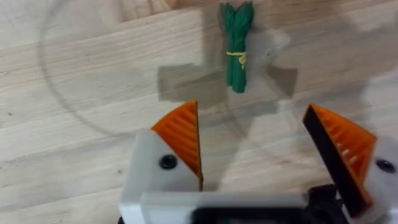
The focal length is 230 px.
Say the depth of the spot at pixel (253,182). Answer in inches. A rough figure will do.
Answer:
13
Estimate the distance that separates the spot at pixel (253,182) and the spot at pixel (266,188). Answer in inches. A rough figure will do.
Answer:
1
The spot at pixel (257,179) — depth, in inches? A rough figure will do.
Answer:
13
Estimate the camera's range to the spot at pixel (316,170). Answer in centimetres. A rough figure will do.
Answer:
33
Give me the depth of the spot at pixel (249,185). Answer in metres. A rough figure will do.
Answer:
0.33
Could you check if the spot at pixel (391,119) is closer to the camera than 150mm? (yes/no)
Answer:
No
